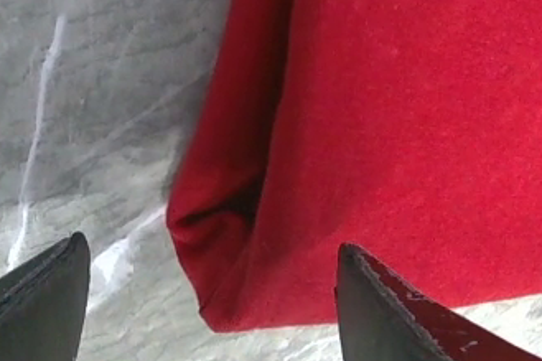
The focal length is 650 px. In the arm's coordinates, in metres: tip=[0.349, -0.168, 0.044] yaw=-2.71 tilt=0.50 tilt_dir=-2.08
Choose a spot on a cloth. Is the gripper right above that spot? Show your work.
Cloth: at (490, 76)
Spot straight below the gripper: (173, 193)
Offset right in the picture ≈ 0.089 m
Offset up in the picture ≈ 0.023 m
Picture right, in the arm's axes = (cos(yaw), sin(yaw)) = (cos(-2.71), sin(-2.71)) = (-0.908, -0.418)
Picture up, in the arm's axes = (-sin(yaw), cos(yaw)) = (0.418, -0.908)
Move = offset right * picture right + offset up * picture up = 0.089 * (-0.908, -0.418) + 0.023 * (0.418, -0.908) = (-0.071, -0.058) m
Target = tip + move = (0.349, -0.168) + (-0.071, -0.058) = (0.278, -0.226) m
Length of the move = sqrt((-0.071)^2 + (-0.058)^2) = 0.092 m
Lined up (within 0.02 m)? 0.092 >= 0.02, so no
